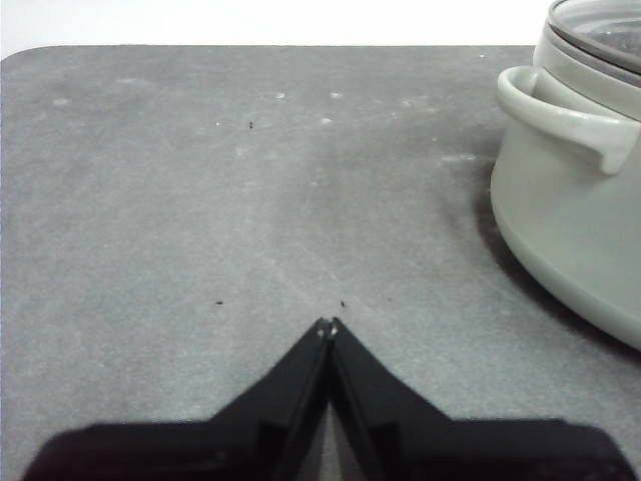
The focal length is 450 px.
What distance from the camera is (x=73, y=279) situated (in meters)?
0.28

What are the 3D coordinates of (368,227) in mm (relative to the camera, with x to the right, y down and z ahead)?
(29, -9, 325)

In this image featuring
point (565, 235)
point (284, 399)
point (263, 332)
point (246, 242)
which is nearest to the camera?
point (284, 399)

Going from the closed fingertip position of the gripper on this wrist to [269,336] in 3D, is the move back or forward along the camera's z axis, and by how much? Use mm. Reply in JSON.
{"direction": "forward", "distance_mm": 114}

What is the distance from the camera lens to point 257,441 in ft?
0.18

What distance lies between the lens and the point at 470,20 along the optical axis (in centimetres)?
68.3

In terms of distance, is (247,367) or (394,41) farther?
(394,41)

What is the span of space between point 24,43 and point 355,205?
61.3 centimetres

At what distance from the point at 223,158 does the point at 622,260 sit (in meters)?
0.31

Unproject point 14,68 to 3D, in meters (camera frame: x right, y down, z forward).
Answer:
(-0.401, -0.221, 0.581)

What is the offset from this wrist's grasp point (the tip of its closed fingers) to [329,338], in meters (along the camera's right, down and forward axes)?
(0.000, -0.002, -0.018)

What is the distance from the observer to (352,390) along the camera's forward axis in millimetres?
89

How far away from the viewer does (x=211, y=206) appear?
34.2 cm

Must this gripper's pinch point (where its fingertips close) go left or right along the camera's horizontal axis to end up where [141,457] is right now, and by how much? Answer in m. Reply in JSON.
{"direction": "left", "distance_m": 0.021}

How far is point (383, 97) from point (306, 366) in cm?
46.8

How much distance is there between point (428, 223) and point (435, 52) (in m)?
0.43

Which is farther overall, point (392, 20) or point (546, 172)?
point (392, 20)

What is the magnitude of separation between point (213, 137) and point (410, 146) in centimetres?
18.6

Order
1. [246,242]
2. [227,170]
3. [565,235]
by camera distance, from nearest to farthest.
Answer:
[565,235], [246,242], [227,170]

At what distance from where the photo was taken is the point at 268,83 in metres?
0.55

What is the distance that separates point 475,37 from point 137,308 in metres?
0.65

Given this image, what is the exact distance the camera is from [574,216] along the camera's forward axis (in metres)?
0.22

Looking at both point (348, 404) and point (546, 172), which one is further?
point (546, 172)

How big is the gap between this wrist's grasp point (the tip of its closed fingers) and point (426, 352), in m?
0.12

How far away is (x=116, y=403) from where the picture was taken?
0.21m

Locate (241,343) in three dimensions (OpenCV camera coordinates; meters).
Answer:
(-0.046, 0.054, 0.242)

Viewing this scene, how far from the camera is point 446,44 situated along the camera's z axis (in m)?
0.70
